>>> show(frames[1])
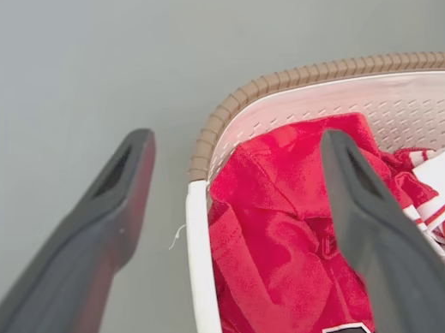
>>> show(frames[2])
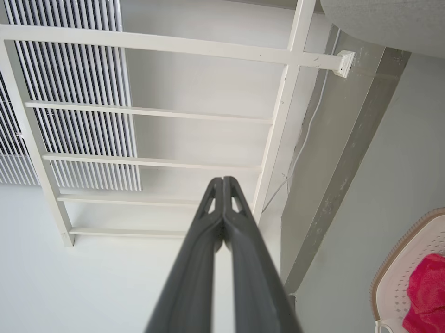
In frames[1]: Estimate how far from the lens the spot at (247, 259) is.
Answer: 22.8 cm
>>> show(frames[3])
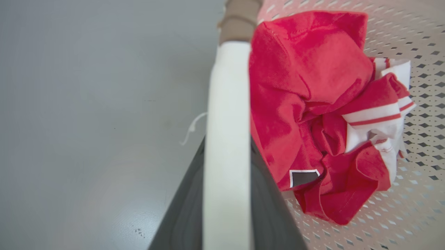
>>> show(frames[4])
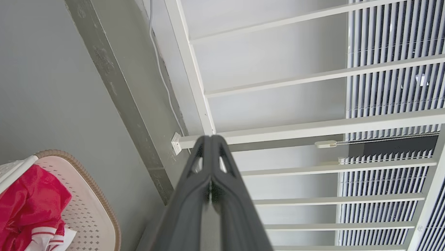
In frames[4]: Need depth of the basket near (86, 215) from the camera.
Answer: 45.0 cm
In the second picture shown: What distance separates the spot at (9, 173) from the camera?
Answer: 100.9 cm
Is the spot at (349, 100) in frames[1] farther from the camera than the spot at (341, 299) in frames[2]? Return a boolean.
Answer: False
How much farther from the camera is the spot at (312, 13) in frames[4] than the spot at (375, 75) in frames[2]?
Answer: 9.9 cm
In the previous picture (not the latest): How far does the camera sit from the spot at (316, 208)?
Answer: 17.0 cm
